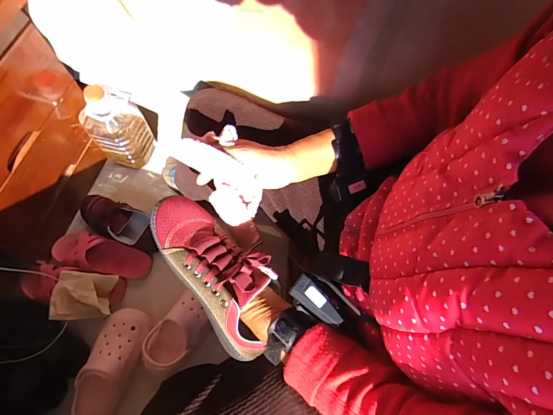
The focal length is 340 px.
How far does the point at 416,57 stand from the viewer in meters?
0.526

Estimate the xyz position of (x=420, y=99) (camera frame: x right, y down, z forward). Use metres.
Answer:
(0.176, -0.132, 0.411)

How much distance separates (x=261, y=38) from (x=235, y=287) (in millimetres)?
380

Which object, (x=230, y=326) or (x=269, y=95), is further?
(x=269, y=95)

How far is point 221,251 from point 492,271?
0.989 ft

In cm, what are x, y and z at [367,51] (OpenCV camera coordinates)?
(14.1, -24.2, 52.0)

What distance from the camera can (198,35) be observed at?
552 mm

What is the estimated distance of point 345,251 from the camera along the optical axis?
0.419 metres

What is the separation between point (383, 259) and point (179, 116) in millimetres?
624

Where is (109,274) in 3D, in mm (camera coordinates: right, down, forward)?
(-418, 167, 837)

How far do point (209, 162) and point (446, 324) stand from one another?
321 millimetres

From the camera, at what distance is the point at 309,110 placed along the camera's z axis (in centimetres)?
56.4

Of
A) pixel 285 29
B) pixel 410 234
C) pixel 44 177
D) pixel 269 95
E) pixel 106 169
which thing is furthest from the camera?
pixel 106 169

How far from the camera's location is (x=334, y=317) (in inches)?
15.12

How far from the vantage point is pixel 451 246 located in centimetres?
22.7

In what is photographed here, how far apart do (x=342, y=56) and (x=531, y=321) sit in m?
0.456

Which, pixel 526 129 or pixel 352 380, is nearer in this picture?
pixel 526 129

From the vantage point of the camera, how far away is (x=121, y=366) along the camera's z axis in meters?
0.750

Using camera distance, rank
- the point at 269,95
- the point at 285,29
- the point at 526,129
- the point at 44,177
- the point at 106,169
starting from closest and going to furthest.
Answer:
the point at 526,129 → the point at 285,29 → the point at 269,95 → the point at 44,177 → the point at 106,169

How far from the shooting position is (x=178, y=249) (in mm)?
410

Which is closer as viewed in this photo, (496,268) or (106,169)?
(496,268)

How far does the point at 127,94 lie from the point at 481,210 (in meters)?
0.840

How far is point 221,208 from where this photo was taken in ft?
1.536
